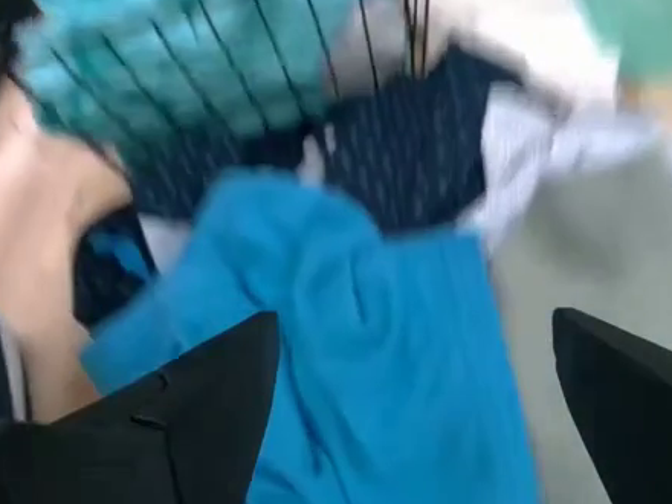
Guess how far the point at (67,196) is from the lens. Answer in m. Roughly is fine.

0.42 m

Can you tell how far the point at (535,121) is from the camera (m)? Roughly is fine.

0.25 m

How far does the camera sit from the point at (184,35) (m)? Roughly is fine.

0.30 m

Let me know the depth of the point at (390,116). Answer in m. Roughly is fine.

0.29 m

